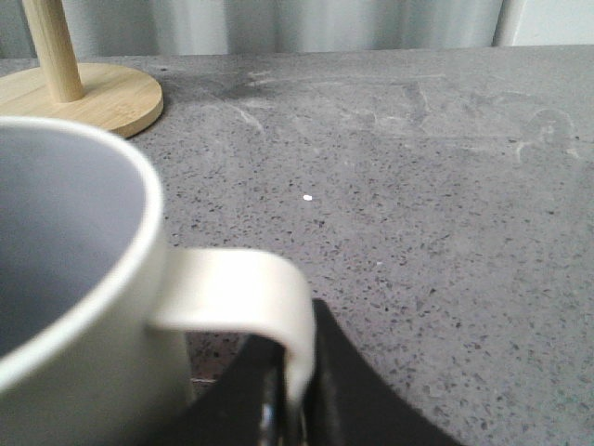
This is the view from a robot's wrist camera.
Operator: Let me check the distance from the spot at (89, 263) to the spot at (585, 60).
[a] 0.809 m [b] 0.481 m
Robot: b
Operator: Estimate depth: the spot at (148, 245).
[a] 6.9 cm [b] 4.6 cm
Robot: a
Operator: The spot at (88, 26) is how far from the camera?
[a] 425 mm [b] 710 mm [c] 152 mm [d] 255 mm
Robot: a
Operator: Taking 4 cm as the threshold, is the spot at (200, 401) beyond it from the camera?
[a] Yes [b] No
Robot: a
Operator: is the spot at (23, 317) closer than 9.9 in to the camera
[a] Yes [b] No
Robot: a
